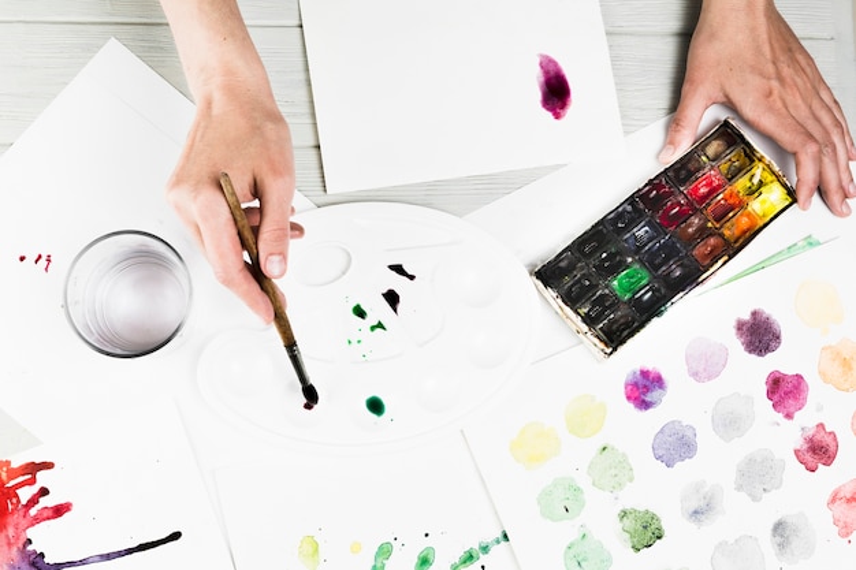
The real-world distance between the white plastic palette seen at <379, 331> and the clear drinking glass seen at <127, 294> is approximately 176 mm.
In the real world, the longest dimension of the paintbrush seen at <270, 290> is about 161 mm.
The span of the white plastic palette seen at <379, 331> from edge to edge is 240 mm.
